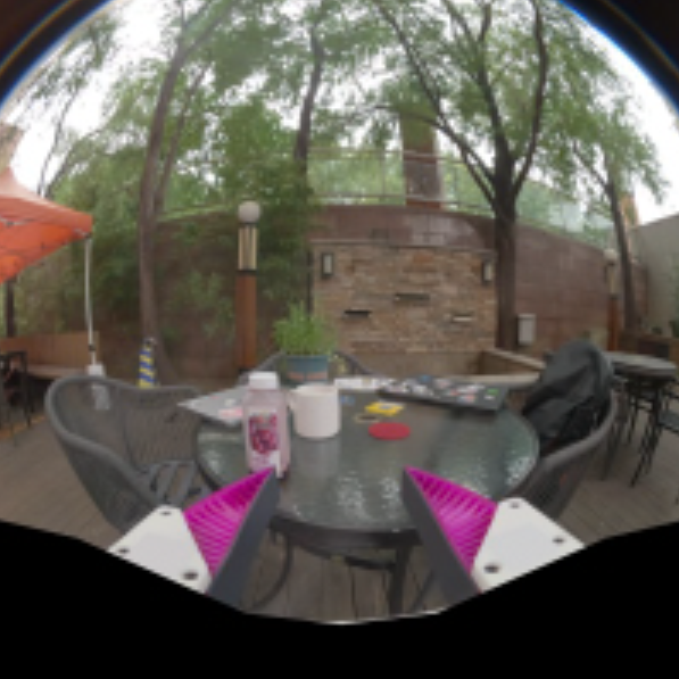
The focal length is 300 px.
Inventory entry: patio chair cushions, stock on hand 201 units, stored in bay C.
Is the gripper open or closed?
The gripper is open.
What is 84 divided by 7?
It is 12.
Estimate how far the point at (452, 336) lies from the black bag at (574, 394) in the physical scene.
333 cm
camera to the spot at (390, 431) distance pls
61 cm
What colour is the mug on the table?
The mug is white.
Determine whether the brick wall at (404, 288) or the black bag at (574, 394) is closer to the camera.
The black bag
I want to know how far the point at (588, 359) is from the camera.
67 cm
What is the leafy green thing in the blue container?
It is a potted plant.
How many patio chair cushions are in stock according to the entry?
There are 201 units of patio chair cushions in stock.
